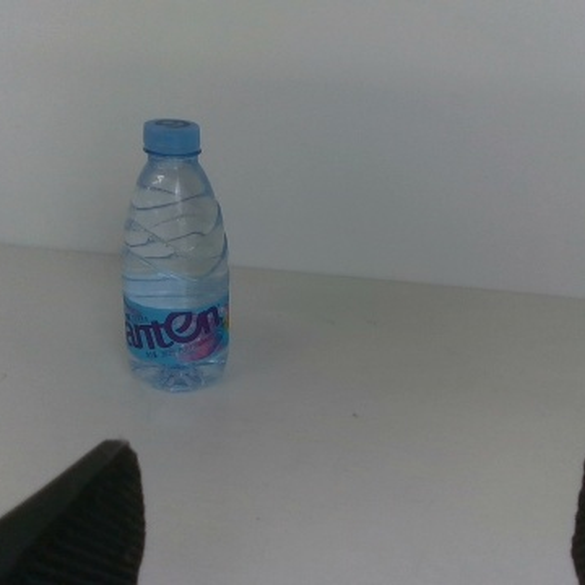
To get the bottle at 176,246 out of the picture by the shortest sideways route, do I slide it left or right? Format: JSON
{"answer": "left"}
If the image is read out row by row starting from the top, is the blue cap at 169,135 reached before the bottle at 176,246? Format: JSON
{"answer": "yes"}
